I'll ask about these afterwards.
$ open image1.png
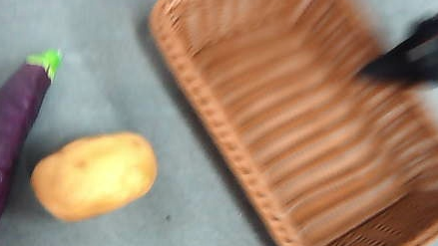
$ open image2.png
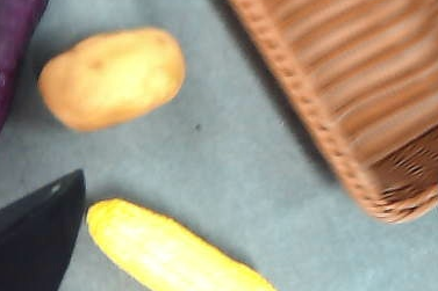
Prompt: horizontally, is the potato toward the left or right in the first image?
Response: Left.

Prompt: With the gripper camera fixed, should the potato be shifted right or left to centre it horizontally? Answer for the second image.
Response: Right.

